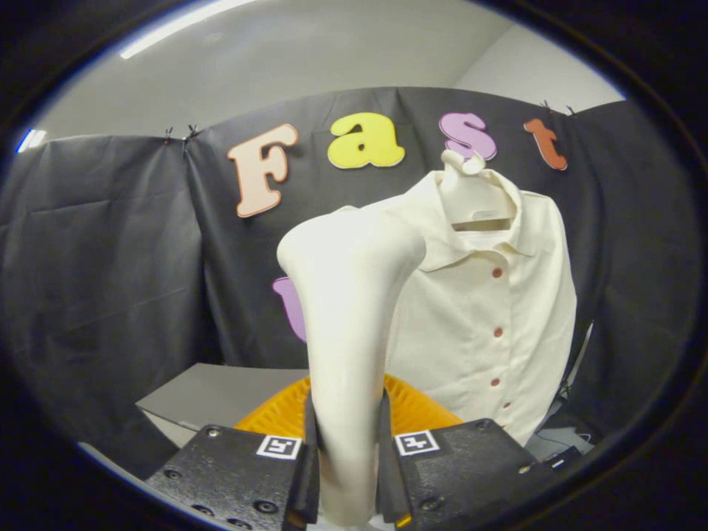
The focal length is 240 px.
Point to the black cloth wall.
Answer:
[108,280]

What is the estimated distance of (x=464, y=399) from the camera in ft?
0.934

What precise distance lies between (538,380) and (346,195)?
69.8 centimetres

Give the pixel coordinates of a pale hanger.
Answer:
(473, 195)

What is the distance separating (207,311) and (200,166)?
0.622 meters

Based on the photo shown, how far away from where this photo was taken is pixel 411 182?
655 mm

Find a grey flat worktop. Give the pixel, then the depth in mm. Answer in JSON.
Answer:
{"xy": [211, 394], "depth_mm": 419}

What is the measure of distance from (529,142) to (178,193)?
128.5 centimetres

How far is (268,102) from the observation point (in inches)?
26.30

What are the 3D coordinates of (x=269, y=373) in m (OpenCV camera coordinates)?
(-0.222, 0.324, 0.548)

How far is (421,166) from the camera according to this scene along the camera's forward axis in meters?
0.645

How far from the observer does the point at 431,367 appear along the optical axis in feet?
0.957

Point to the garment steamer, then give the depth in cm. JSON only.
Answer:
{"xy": [349, 324], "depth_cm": 9.3}

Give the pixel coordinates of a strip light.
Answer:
[181, 26]

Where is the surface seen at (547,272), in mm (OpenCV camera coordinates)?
(288, 8, 274)

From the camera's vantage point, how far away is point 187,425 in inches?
11.06

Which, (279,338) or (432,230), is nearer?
(432,230)

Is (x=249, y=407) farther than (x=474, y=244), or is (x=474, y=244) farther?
(x=249, y=407)

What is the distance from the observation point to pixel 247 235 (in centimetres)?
72.9

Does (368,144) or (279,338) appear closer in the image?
(368,144)

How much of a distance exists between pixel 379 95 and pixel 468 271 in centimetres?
76.6

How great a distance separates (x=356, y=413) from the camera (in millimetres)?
86

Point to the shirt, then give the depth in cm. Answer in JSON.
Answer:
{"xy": [498, 317], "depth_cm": 28.1}
